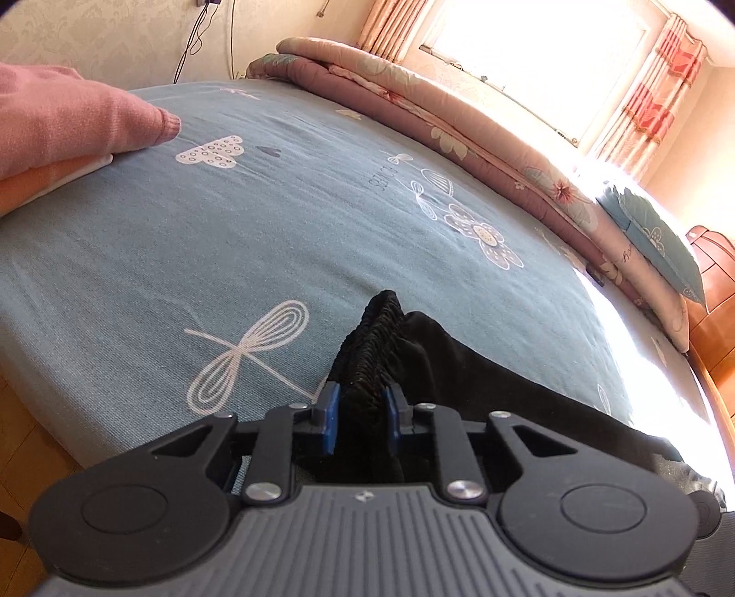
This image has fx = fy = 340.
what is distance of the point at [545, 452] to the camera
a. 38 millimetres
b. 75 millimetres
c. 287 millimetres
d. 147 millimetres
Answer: b
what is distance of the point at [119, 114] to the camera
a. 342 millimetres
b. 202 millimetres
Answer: b
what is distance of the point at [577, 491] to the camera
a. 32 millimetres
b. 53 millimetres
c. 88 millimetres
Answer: b
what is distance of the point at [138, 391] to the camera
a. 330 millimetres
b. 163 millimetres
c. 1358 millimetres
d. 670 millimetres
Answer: b
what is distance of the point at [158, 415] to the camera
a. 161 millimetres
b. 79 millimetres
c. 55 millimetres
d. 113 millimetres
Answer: a
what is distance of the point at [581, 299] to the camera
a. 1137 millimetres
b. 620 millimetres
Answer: b
